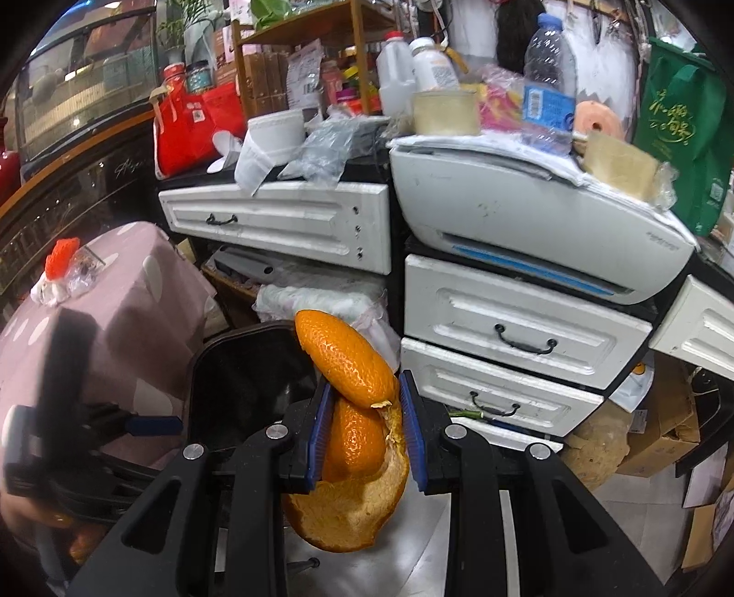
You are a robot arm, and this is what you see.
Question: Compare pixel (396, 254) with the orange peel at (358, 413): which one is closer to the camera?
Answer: the orange peel at (358, 413)

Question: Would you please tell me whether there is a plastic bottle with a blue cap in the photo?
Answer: Yes, there is a plastic bottle with a blue cap.

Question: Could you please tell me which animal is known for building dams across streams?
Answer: Beavers are known for building dams across streams.

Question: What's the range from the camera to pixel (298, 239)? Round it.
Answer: about 50 cm

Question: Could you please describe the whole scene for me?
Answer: A black gripper with blue pads holds a piece of orange peel in a cluttered room, near a dark open bin. Behind it are white drawers with dark handles and a white appliance with items piled on top. A table with a pink polka-dot cloth is on the left, and a green bag is at the upper right.

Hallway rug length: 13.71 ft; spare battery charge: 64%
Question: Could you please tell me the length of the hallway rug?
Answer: 13.71 ft

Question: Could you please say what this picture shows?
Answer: It shows a gripper holding orange peel in a cluttered room with white drawers and many household items.

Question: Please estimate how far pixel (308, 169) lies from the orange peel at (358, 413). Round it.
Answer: about 34 cm

